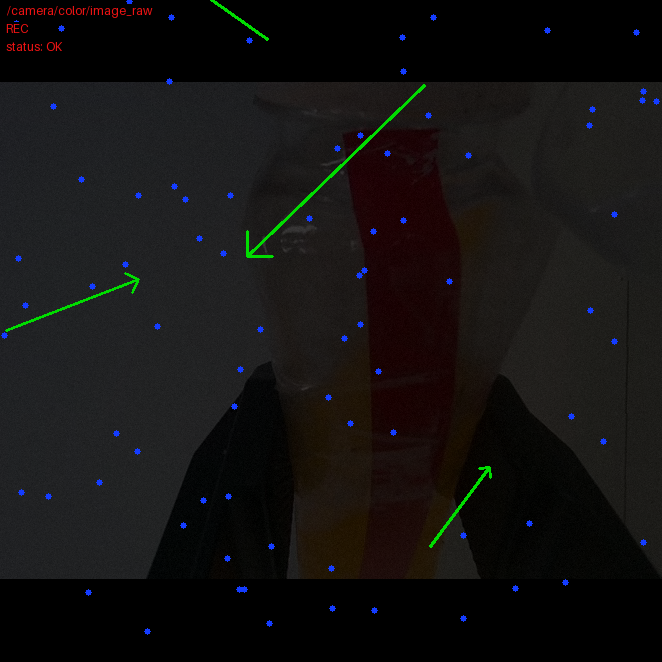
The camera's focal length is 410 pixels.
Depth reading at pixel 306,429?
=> 6.9 cm
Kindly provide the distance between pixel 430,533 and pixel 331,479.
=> 2.3 cm
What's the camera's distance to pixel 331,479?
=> 7.2 cm
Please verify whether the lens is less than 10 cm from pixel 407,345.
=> Yes
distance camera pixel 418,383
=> 6.3 cm
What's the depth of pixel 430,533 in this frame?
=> 7.7 cm
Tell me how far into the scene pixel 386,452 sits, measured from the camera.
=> 6.7 cm
